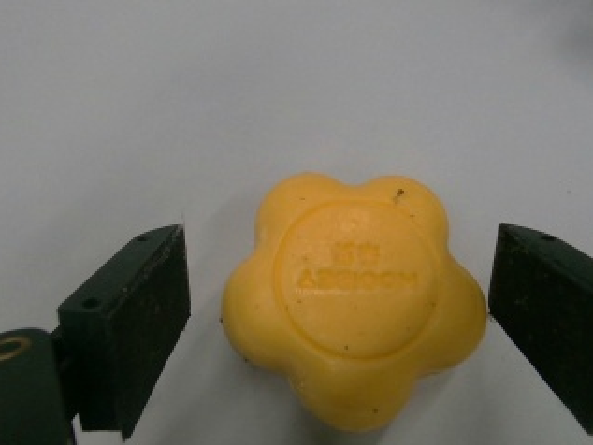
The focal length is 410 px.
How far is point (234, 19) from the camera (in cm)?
17.1
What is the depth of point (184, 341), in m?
0.123
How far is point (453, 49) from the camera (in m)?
0.166
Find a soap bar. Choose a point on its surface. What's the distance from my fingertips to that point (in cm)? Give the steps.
Where the fingertips would meet: pixel (332, 251), depth ≈ 11.4 cm
Soap bar: pixel (356, 313), depth ≈ 9.1 cm
Ahead = object depth − fingertip depth = 9.1 − 11.4 = -2.3 cm
Right of the fingertips ≈ 0.4 cm
Down from the fingertips ≈ 1.2 cm
Total distance = √(ahead² + right² + down²) = √((-2.3)² + 0.4² + 1.2²) = 2.6 cm
